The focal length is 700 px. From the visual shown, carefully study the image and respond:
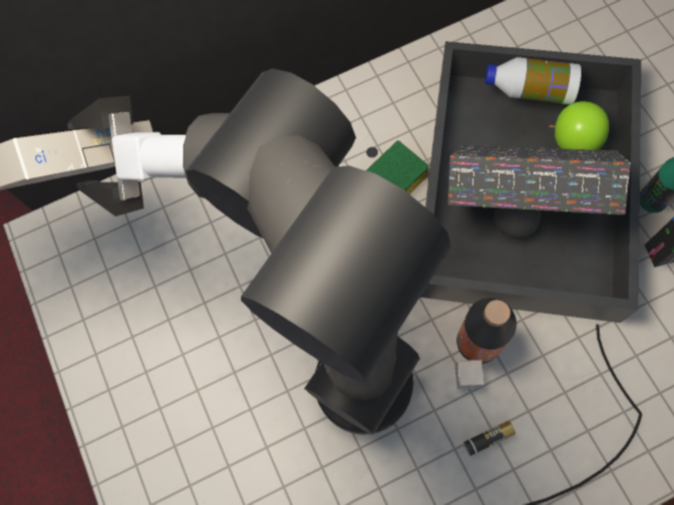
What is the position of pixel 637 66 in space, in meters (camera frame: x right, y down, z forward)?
(0.459, -0.284, 1.064)

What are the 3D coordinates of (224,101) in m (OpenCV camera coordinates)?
(-0.212, -0.284, 1.319)

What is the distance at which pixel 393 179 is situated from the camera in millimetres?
1065

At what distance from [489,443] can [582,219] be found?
1.212ft

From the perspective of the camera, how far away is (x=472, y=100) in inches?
45.00

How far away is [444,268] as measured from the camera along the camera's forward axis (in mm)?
1052

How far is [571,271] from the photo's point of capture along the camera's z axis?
1.039m

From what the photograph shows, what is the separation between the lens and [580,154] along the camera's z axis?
946 mm

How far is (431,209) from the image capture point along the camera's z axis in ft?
3.302

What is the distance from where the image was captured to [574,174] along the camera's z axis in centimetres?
88.1

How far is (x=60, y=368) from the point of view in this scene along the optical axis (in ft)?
3.409

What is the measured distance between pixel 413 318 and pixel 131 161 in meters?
0.502

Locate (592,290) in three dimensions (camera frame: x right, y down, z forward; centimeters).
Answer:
(37.6, 5.5, 102.7)

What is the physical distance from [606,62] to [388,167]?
371 mm

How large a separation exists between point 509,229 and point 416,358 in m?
0.254

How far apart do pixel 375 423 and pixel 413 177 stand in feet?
1.265

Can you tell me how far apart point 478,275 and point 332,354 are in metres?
0.624

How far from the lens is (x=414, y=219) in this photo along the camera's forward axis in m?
0.468
